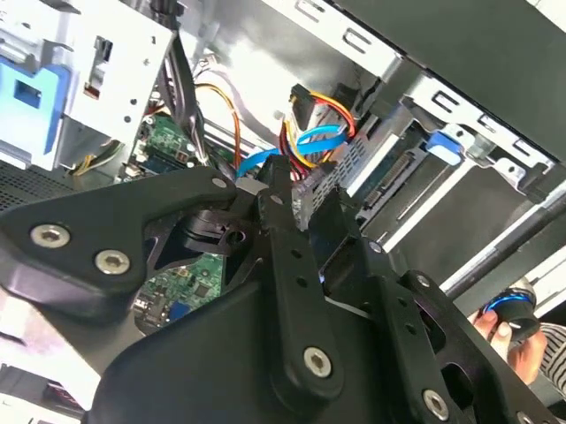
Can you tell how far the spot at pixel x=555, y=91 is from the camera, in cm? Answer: 14.1 cm
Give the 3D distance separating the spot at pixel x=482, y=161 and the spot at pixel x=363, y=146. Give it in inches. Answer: 2.5 in
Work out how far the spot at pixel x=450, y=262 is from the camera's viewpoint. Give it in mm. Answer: 230 mm
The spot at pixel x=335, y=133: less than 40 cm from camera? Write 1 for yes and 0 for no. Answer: 1
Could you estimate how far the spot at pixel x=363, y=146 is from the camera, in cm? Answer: 21.2 cm
